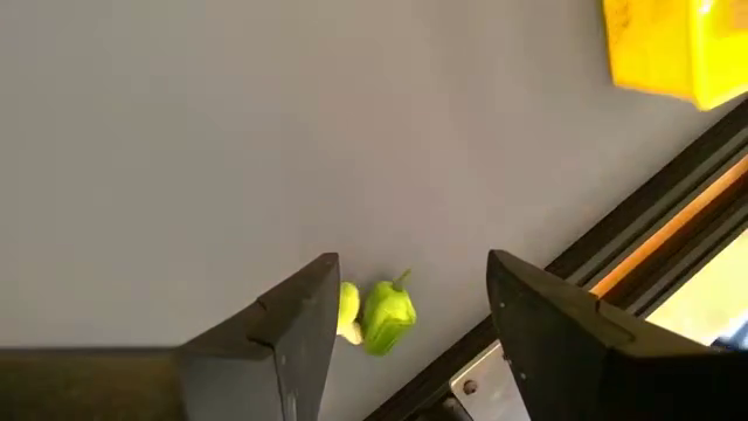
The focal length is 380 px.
Need to align with the green vegetable @ (388, 308): what's my horizontal and vertical correction?
A: left: 0.3 cm and down: 5.7 cm
B: left: 0.3 cm and up: 5.7 cm
-> A
How far forward along the gripper's pointing direction does the green vegetable @ (388, 308) sit relative to the gripper's fingertips?
A: 23.5 cm
B: 6.5 cm
C: 44.8 cm
D: 12.3 cm
-> B
